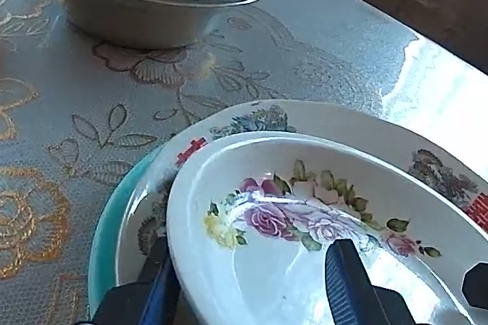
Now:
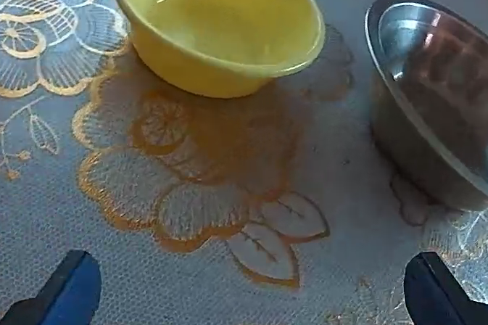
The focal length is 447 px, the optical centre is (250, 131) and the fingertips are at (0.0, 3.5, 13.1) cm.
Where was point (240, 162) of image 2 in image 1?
out of view
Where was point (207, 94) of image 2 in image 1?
out of view
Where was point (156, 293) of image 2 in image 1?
out of view
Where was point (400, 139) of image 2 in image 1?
[90, 12]
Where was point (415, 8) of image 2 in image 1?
out of view
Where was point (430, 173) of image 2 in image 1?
[123, 24]
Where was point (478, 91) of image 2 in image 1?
out of view
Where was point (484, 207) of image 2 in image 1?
[193, 37]
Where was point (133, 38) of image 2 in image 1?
out of view
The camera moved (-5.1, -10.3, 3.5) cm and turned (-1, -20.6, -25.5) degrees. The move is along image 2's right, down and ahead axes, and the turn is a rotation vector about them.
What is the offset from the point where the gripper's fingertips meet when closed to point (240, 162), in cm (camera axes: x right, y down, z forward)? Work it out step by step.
Match in image 1: out of view, so can't triangulate
Estimated depth ≈ 21.7 cm
Right of the camera = (x − centre x) × depth ÷ focal length = (240 − 250) × 21.7 ÷ 447 = -0.5 cm
Down from the camera = (y − centre y) × depth ÷ focal length = (162 − 131) × 21.7 ÷ 447 = 1.5 cm
From the fingertips = (right, down, depth) − fingertips = (-0.5, 1.5, 21.7) − (0.0, 3.5, 13.1) = (-0.5, -2.0, 8.6) cm
Between the fingers? no
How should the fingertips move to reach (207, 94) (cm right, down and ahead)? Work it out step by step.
Match in image 1: out of view, so can't triangulate
Estimated depth ≈ 22.7 cm
Right of the camera = (x − centre x) × depth ÷ focal length = (207 − 250) × 22.7 ÷ 447 = -2.2 cm
Down from the camera = (y − centre y) × depth ÷ focal length = (94 − 131) × 22.7 ÷ 447 = -1.9 cm
From the fingertips = (right, down, depth) − fingertips = (-2.2, -1.9, 22.7) − (0.0, 3.5, 13.1) = (-2.2, -5.4, 9.6) cm
Between the fingers? no
